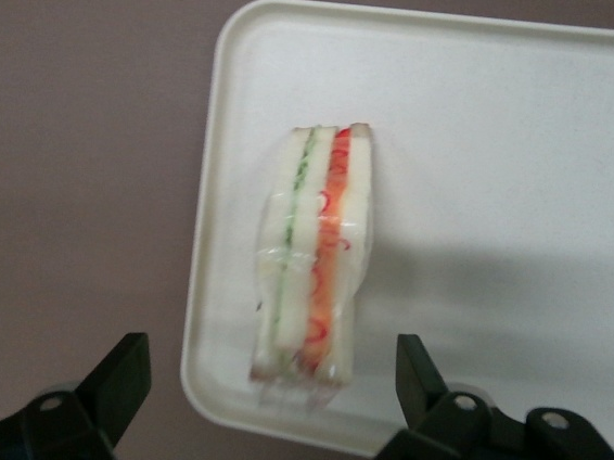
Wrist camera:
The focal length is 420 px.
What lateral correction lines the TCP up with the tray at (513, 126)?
131mm to the right

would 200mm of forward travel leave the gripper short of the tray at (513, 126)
nope

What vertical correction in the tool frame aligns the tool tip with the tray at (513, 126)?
84mm up

